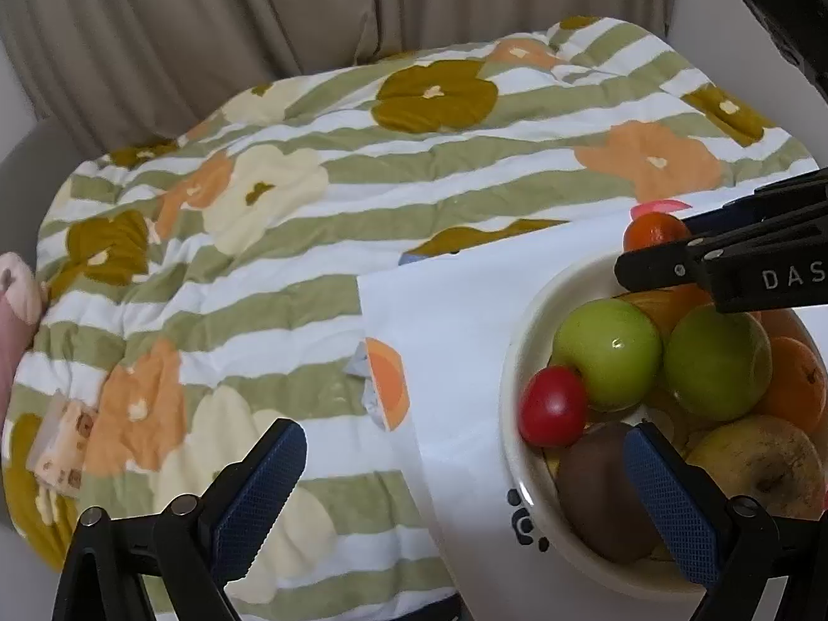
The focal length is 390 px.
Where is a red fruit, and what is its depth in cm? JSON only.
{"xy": [552, 406], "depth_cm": 15.4}
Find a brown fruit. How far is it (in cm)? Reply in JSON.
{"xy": [601, 507], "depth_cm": 13.5}
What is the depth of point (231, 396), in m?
0.423
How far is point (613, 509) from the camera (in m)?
0.132
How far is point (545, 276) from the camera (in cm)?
25.3
